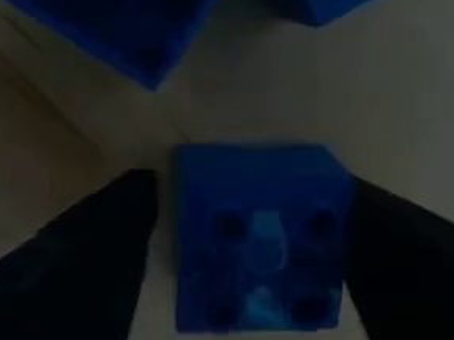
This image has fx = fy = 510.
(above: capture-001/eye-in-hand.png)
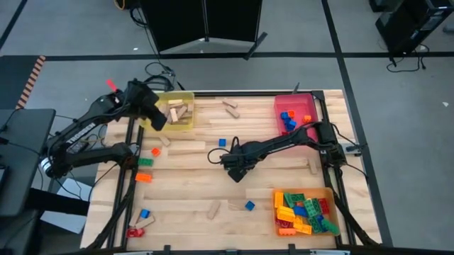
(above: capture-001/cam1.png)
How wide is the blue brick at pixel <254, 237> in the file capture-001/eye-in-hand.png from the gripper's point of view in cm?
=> The physical width of the blue brick at pixel <254, 237> in the file capture-001/eye-in-hand.png comes out to 2.9 cm.
